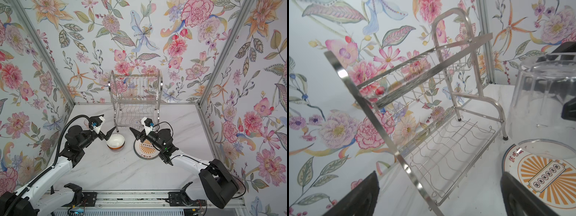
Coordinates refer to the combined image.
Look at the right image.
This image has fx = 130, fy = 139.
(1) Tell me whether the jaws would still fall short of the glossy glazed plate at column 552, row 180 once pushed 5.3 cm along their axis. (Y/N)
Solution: Y
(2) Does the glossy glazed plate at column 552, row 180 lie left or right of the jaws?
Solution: right
